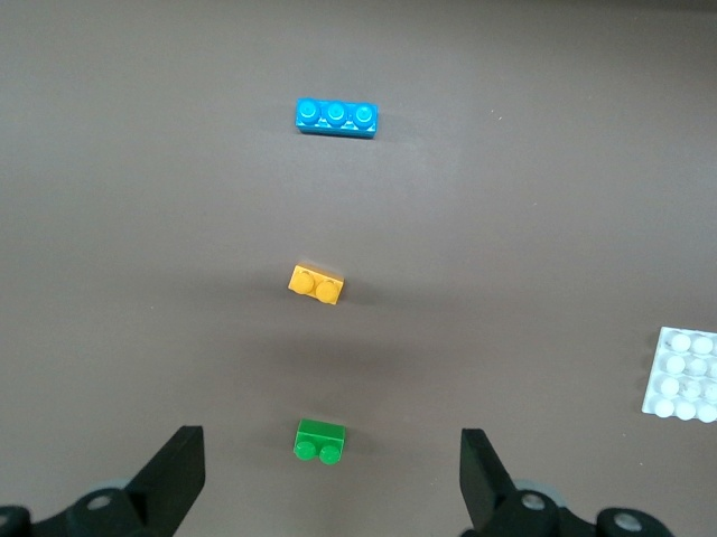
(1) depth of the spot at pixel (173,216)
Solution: Approx. 21.9 in
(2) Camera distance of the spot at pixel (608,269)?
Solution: Approx. 22.9 in
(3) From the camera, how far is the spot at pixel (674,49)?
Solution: Approx. 21.3 in
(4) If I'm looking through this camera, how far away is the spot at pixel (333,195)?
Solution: Approx. 22.0 in
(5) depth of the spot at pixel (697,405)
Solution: Approx. 23.7 in
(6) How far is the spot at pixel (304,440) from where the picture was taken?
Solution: Approx. 22.3 in
